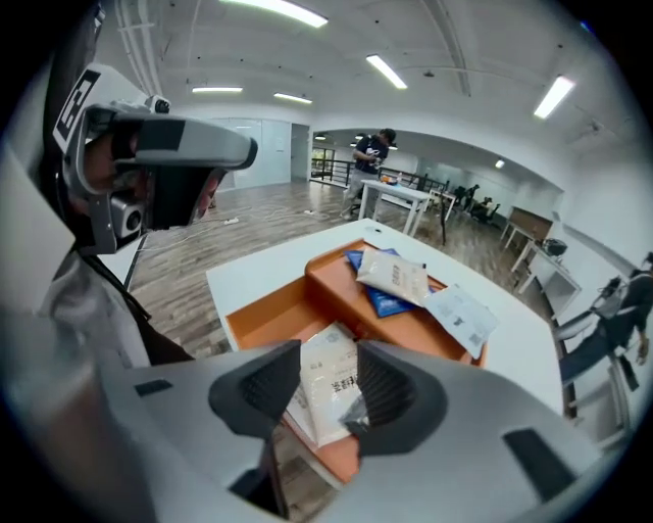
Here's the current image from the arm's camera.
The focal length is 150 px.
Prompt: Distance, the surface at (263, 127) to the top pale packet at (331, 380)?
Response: around 6.28 metres

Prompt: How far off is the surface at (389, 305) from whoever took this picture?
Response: around 0.16 metres

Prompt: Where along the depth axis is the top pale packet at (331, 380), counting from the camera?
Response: around 0.16 metres

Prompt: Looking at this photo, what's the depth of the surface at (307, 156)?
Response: around 5.27 metres

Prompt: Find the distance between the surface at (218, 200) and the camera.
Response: around 3.24 metres

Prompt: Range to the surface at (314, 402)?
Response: around 0.13 metres

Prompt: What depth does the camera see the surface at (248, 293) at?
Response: around 0.25 metres

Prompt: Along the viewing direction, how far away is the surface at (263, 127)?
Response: around 3.81 metres

